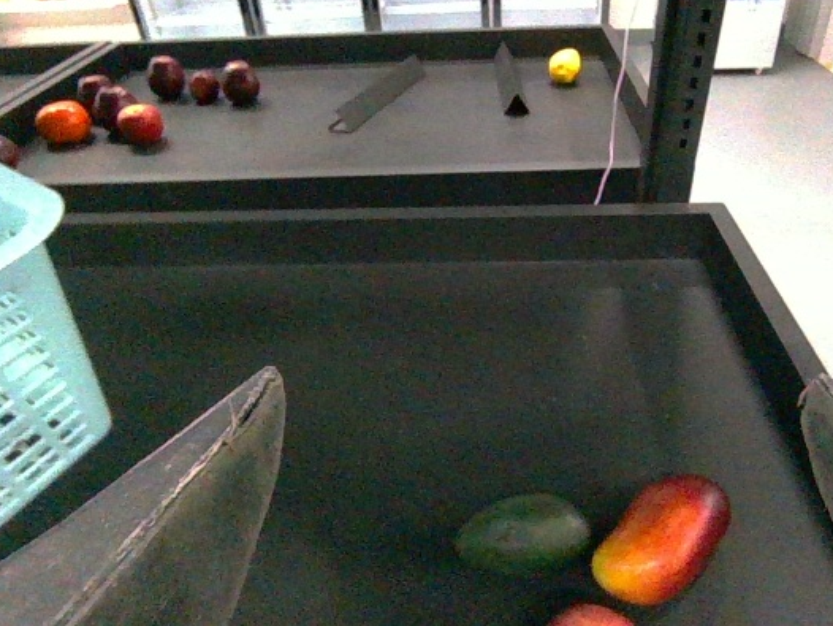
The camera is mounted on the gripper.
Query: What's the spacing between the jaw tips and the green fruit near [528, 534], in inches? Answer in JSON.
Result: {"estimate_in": 15.9}
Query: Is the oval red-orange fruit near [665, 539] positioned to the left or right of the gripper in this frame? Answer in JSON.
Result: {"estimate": "right"}
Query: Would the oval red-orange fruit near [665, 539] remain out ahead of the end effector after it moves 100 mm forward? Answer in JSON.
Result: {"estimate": true}
